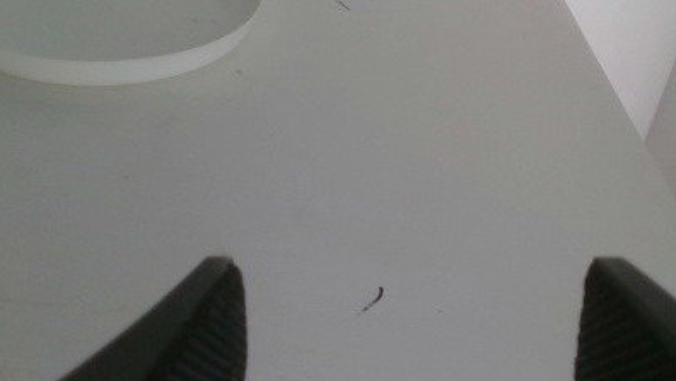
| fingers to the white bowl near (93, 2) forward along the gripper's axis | 0.38 m |
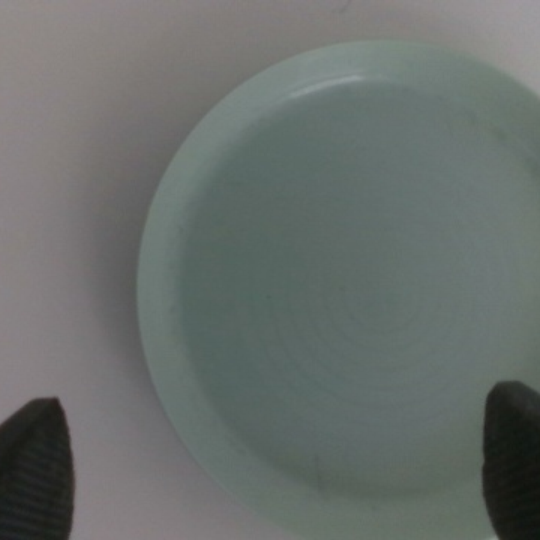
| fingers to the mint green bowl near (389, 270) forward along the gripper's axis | 0.15 m |
